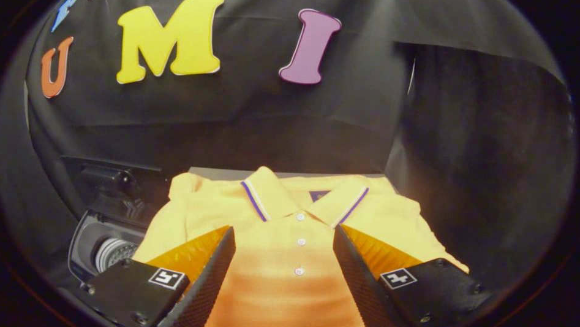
Input: Please compare the spot at pixel (370, 276) and the spot at pixel (179, 170) and say which is nearer to the camera.
Output: the spot at pixel (370, 276)
Input: Please compare the spot at pixel (199, 110) and the spot at pixel (302, 210) and say which is nearer to the camera.
Output: the spot at pixel (302, 210)
Input: Please compare the spot at pixel (444, 81) and the spot at pixel (190, 180) and say which is nearer to the camera.
Output: the spot at pixel (190, 180)
Input: distance from camera to the spot at pixel (364, 155) (millimetres)?
Output: approx. 691 mm
